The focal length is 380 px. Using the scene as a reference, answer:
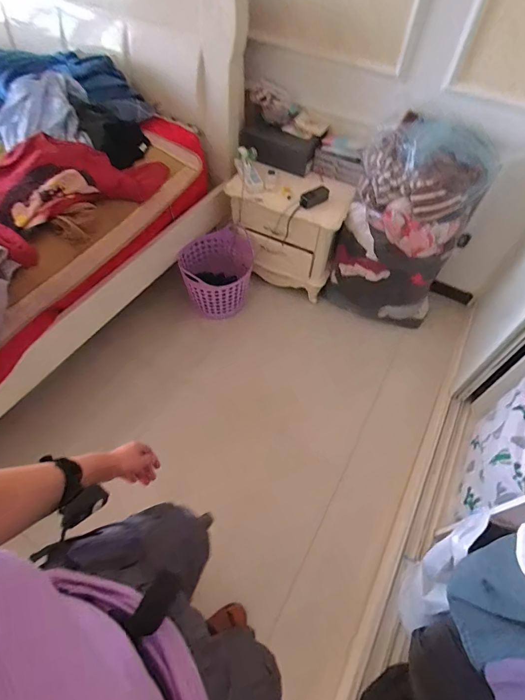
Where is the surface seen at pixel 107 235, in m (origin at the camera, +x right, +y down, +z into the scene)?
(-0.541, -0.400, 1.335)

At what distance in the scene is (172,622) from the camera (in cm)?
42.1

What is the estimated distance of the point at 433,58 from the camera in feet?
4.806

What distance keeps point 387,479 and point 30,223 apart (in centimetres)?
191.2

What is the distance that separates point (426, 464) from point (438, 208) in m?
1.010

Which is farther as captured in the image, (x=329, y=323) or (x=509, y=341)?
(x=329, y=323)

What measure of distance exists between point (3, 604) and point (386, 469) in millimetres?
1983

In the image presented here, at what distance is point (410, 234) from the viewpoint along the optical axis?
157.7 centimetres

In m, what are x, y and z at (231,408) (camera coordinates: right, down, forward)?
(-0.168, 0.313, 2.067)

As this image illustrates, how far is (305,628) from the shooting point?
160.4 cm

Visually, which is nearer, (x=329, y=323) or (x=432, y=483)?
(x=432, y=483)

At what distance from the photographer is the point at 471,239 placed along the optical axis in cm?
184.5

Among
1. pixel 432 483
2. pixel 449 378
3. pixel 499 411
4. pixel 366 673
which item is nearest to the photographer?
pixel 366 673

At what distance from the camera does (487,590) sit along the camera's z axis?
648 mm

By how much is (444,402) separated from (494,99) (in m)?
1.196

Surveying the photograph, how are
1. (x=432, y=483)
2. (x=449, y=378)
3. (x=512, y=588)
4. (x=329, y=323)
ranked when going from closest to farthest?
(x=512, y=588)
(x=432, y=483)
(x=449, y=378)
(x=329, y=323)

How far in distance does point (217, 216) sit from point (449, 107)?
105.7 centimetres

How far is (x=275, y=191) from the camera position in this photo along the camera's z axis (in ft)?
5.556

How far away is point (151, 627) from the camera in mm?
405

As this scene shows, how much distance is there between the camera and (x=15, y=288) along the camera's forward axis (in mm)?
1192

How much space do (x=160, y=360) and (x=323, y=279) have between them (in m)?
0.955

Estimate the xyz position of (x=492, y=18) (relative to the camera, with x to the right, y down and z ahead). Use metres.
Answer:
(0.806, -1.167, 1.336)

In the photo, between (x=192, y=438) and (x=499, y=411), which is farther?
(x=192, y=438)
